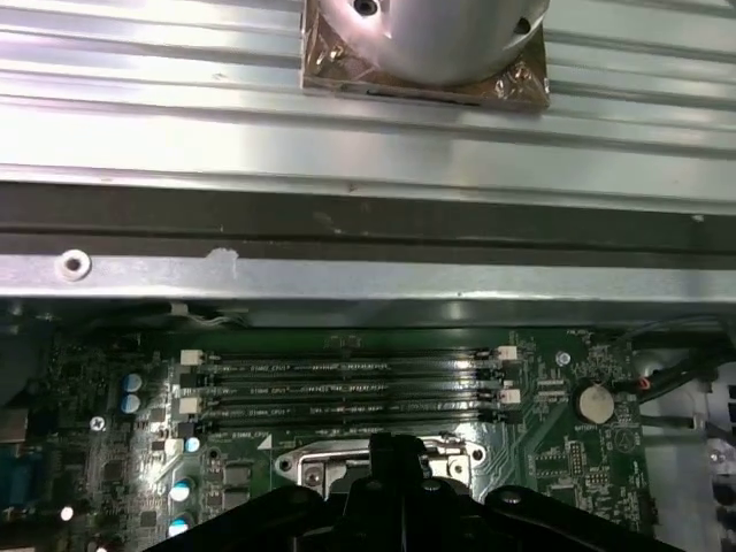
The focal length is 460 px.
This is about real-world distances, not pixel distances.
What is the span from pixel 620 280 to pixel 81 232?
0.098 meters

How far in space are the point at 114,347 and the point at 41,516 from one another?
7.3 centimetres

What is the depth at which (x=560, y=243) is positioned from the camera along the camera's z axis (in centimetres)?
8.7

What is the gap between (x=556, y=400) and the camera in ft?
0.785

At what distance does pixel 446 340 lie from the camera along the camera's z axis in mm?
234

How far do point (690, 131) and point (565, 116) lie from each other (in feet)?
0.321

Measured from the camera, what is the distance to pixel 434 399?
22.7cm

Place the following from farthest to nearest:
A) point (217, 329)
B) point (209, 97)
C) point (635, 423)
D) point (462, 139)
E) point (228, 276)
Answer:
point (462, 139), point (209, 97), point (635, 423), point (217, 329), point (228, 276)

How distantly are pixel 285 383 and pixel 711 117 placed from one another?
0.349 m

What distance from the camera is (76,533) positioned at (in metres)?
0.192

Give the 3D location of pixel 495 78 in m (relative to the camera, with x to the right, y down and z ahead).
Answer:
(0.083, -0.129, 0.289)

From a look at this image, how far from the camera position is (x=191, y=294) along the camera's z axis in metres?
0.075

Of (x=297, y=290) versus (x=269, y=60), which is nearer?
(x=297, y=290)

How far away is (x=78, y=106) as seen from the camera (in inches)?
9.92

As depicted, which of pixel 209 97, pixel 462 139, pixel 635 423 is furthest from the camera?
pixel 462 139

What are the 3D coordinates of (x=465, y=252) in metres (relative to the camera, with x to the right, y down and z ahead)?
(0.018, -0.005, 0.084)

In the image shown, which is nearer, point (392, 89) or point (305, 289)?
point (305, 289)

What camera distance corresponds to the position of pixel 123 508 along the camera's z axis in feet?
0.645

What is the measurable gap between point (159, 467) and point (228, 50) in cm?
23.4

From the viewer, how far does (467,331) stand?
0.746 ft

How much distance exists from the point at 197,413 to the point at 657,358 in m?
0.258

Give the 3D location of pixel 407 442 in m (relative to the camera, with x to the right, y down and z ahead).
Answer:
(0.014, 0.052, 0.148)

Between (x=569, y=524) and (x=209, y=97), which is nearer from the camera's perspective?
(x=569, y=524)
